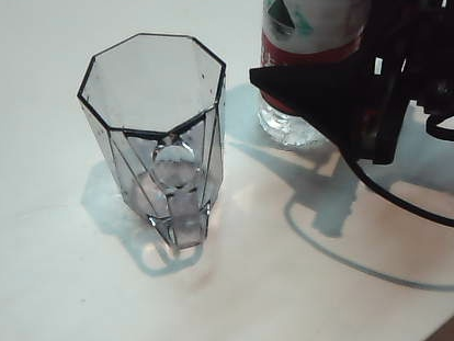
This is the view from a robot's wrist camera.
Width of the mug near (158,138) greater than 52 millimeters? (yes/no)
Yes
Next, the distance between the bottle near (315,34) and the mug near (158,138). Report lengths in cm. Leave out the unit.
11.4
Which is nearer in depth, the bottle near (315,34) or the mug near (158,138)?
mug
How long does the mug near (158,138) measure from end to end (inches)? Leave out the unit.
4.5
